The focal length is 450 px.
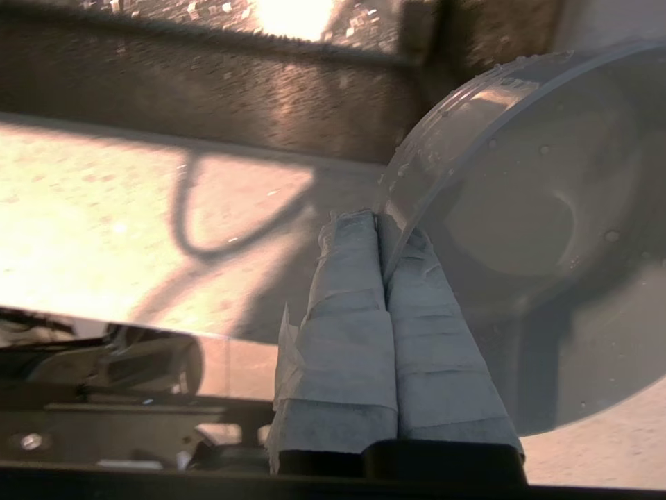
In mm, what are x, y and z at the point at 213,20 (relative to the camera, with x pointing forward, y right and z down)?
(368, -99, -189)

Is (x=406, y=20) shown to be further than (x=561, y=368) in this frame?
Yes

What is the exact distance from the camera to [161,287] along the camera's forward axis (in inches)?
8.99

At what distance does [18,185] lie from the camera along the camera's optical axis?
21.2 centimetres

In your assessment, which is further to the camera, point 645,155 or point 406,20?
point 406,20

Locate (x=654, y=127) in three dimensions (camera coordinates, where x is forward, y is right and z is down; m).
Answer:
(0.155, 0.112, -0.043)

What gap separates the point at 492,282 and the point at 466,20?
186 mm

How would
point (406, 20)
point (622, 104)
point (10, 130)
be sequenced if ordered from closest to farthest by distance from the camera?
point (622, 104) < point (10, 130) < point (406, 20)

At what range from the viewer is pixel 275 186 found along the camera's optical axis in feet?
0.65

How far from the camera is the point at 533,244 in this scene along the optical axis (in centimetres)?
18.4

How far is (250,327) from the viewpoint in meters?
0.23

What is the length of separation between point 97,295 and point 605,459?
0.30 metres

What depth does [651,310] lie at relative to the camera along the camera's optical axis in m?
0.17

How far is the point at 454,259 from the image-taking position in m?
0.18

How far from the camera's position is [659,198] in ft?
0.55

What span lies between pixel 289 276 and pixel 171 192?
0.221 feet

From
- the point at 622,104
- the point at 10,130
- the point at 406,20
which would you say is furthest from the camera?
the point at 406,20

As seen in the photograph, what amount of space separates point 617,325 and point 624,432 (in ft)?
0.38

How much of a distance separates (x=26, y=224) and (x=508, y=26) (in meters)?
0.26

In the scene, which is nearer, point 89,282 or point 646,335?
point 646,335

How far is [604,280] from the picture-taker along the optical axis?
0.18m

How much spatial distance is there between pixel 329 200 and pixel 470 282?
0.229 feet

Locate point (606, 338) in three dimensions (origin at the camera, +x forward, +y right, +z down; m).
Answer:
(0.181, 0.111, 0.036)
